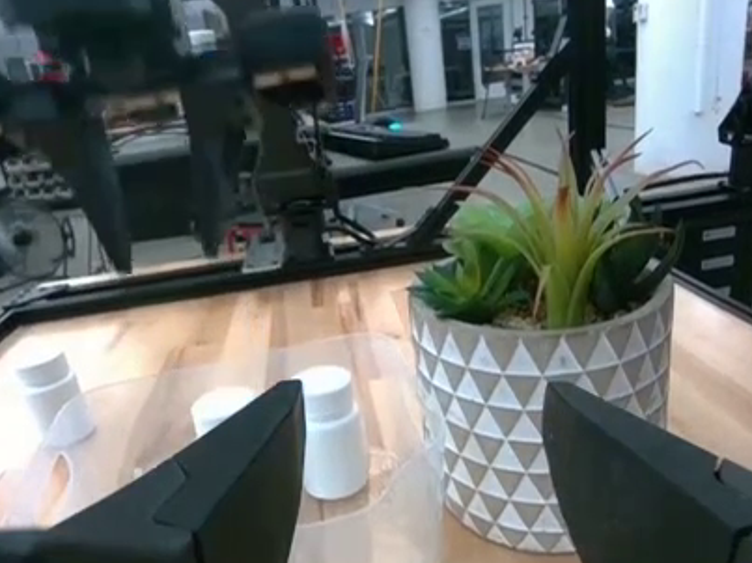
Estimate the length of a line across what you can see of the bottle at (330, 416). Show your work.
Real size ≈ 8.4 cm
Opposite edges: (326, 365), (339, 499)
Size in pixels = √((339 − 326)² + (499 − 365)²) = 135 px
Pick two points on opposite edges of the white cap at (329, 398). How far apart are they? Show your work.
Real size ≈ 3.4 cm
Opposite edges: (319, 366), (335, 418)
Size in pixels = √((335 − 319)² + (418 − 366)²) = 54 px
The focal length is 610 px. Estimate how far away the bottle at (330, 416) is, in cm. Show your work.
Depth = focal length × real size ÷ size in pixels = 610 × 8.4 ÷ 135 = 38.0 cm
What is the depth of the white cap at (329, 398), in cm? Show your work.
Depth = focal length × real size ÷ size in pixels = 610 × 3.4 ÷ 54 = 38.4 cm
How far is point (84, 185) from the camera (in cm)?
27.1
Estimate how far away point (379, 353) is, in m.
0.521
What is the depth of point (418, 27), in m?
3.810
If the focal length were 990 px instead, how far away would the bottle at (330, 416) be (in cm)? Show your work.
Depth = focal length × real size ÷ size in pixels = 990 × 8.4 ÷ 135 = 61.6 cm
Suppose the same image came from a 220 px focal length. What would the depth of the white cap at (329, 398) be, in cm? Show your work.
Depth = focal length × real size ÷ size in pixels = 220 × 3.4 ÷ 54 = 13.9 cm
